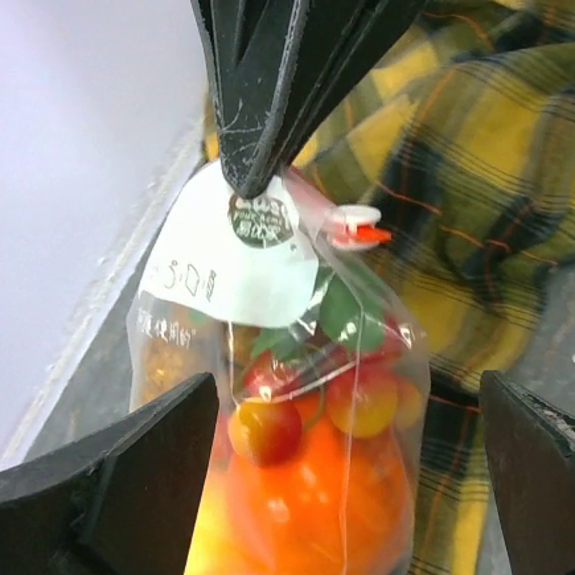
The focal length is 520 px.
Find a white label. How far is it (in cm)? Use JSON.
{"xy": [233, 258], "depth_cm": 16.0}
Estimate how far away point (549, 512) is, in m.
0.096
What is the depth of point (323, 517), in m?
0.185
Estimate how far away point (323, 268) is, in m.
0.162
